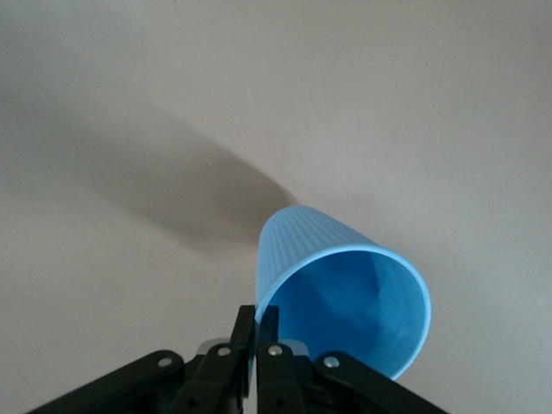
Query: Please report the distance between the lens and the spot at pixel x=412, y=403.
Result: The distance between the lens and the spot at pixel x=412, y=403 is 4 inches.
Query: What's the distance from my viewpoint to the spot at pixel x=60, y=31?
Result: The spot at pixel x=60, y=31 is at a depth of 8 inches.
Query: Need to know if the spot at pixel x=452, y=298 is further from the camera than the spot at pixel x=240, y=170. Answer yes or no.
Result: yes
